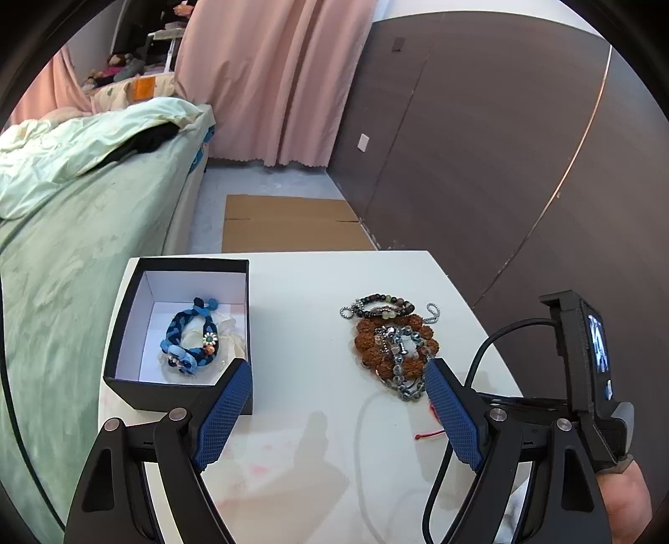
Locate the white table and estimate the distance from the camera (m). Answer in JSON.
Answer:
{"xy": [305, 293], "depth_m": 0.286}

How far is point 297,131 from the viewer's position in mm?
1363

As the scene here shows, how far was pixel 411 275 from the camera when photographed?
35.9 cm

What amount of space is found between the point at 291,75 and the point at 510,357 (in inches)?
64.55

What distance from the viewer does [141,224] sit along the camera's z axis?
12.25 inches

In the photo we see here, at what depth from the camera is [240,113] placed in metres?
1.15

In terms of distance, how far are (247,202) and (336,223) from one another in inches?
18.71

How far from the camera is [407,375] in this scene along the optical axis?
0.754 feet

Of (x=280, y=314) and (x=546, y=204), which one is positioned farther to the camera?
(x=546, y=204)

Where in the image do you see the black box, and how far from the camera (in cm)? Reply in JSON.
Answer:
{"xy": [178, 391], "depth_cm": 13.0}

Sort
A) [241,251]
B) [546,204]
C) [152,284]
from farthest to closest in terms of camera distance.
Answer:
[241,251]
[546,204]
[152,284]

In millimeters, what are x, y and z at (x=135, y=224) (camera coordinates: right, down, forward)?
(-313, -105, 301)

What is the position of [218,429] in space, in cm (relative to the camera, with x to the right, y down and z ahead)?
(-3.9, 4.5, 7.0)

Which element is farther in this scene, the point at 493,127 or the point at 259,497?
the point at 493,127

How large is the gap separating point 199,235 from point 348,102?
122.1 centimetres

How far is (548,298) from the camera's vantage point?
0.14m

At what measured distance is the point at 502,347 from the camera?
60.9 centimetres

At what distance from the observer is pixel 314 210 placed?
1300 mm

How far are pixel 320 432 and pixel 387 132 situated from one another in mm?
1234
